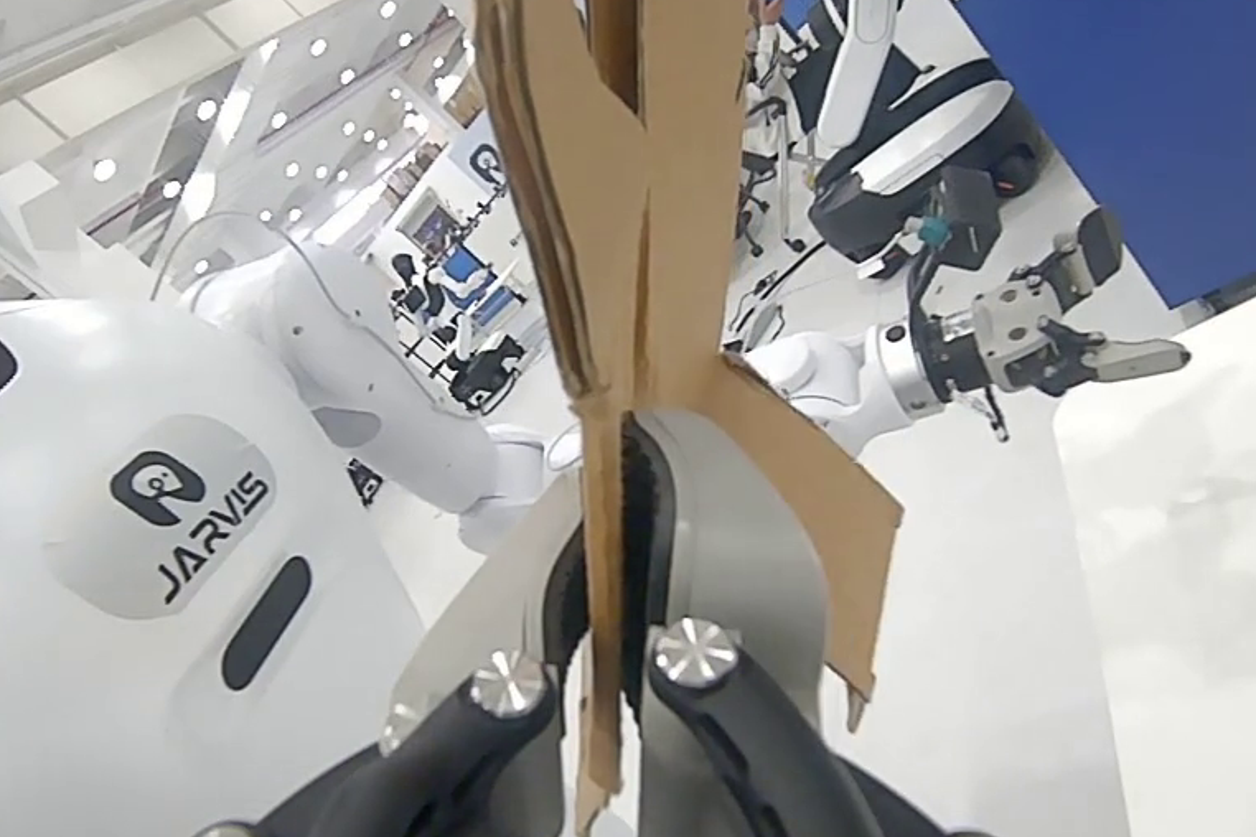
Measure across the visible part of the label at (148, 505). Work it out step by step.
Actual size ≈ 6.0 cm
Endpoints: (104, 469), (222, 565)
Size in the image = √((222 - 104)² + (565 - 469)²) = 152 px
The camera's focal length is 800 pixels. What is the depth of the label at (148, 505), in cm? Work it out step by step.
Distance = focal length · actual size / size in the image = 800 · 6.0 / 152 = 31.6 cm
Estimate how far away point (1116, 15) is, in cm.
121.0
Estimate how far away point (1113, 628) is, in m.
0.549
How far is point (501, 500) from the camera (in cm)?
69.4
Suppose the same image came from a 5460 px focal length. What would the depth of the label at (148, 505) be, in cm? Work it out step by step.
Distance = focal length · actual size / size in the image = 5460 · 6.0 / 152 = 215.5 cm
